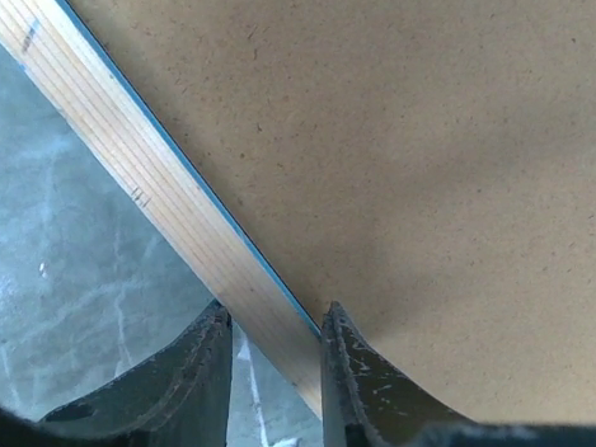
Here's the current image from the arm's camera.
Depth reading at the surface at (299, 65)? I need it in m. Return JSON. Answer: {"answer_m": 0.135}
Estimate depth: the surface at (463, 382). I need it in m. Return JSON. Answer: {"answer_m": 0.180}
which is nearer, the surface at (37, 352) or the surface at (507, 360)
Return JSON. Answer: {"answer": "surface at (37, 352)"}
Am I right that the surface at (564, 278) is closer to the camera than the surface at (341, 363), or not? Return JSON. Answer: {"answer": false}
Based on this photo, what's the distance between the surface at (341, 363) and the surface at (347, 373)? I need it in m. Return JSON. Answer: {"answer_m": 0.005}
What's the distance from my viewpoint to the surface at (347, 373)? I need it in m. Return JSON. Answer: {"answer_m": 0.093}
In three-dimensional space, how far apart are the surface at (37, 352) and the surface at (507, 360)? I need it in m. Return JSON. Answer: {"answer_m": 0.146}
